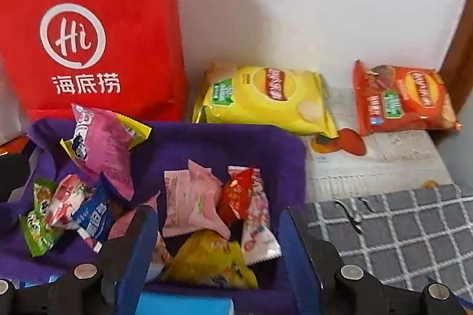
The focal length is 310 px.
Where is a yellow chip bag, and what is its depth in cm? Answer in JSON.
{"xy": [263, 96], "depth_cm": 39.4}
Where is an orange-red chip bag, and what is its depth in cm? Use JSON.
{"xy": [406, 101], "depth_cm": 39.6}
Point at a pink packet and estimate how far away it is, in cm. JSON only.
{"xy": [104, 148], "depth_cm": 31.5}
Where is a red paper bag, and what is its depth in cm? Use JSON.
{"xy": [84, 22], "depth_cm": 28.8}
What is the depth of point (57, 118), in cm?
37.9
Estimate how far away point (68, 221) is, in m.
0.272
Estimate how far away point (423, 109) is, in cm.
38.9
